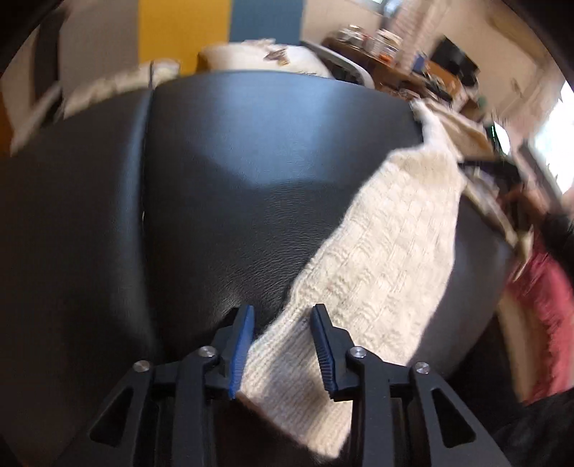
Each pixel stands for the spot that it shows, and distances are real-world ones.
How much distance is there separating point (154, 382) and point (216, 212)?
13.4 centimetres

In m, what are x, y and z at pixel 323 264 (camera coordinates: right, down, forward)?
(0.028, 0.013, 0.166)

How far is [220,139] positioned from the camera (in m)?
0.210

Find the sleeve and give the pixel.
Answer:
(387, 230)

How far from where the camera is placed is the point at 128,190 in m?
0.160

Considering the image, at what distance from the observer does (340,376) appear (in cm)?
7.7

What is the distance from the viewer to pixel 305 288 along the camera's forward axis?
155mm

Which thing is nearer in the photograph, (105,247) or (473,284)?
(105,247)

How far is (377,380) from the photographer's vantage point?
6.7 centimetres

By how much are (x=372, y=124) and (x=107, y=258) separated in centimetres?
39.7

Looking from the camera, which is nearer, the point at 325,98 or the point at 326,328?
the point at 326,328

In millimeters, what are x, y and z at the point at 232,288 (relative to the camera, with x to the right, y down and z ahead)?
(-37, 28, 147)

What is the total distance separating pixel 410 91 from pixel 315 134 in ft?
5.711

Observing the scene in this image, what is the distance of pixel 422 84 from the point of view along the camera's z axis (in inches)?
46.99

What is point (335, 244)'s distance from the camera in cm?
17.6

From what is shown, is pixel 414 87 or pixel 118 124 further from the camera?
pixel 414 87

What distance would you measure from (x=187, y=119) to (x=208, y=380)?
0.274 meters

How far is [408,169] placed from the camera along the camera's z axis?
24.6 centimetres
